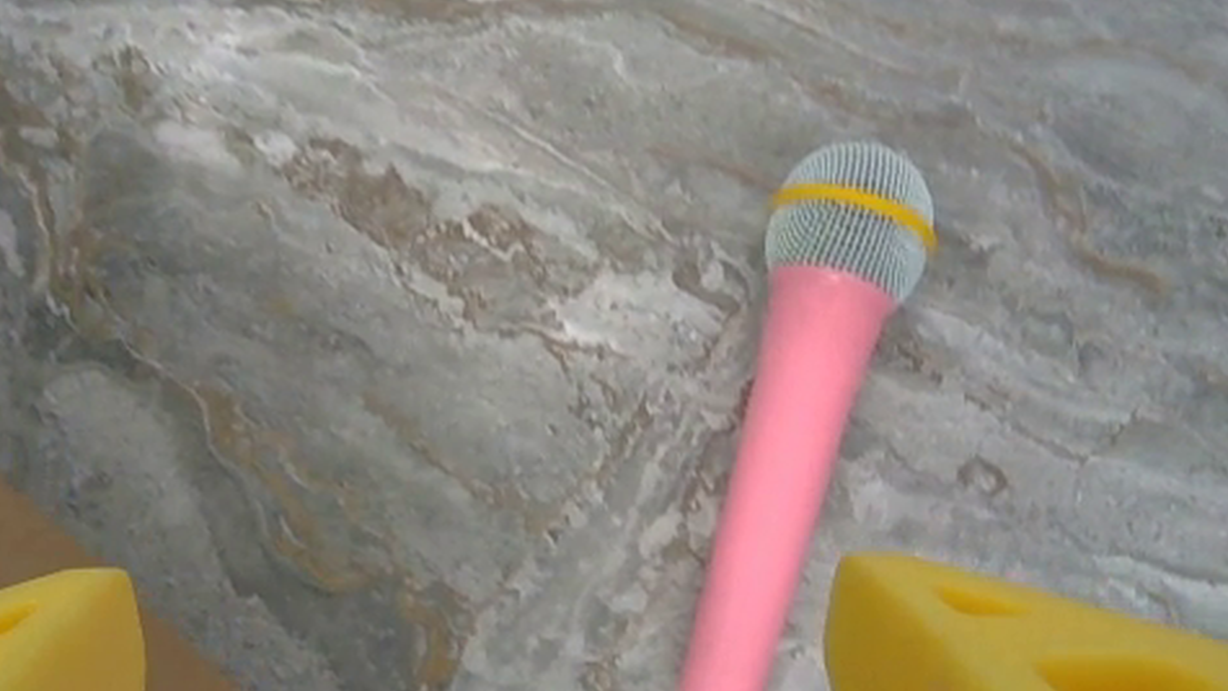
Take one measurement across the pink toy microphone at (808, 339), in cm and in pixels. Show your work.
Real size ≈ 16.5 cm
Opposite edges: (685, 661), (881, 149)
Apparent size = √((881 − 685)² + (661 − 149)²) = 548 px
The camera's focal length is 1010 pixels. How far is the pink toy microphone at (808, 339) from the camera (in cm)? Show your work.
Depth = focal length × real size ÷ apparent size = 1010 × 16.5 ÷ 548 = 30.4 cm
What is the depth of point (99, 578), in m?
0.087
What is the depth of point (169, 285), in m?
0.360
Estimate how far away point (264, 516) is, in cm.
32.3
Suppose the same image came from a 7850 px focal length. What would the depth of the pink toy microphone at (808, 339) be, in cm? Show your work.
Depth = focal length × real size ÷ apparent size = 7850 × 16.5 ÷ 548 = 236.4 cm
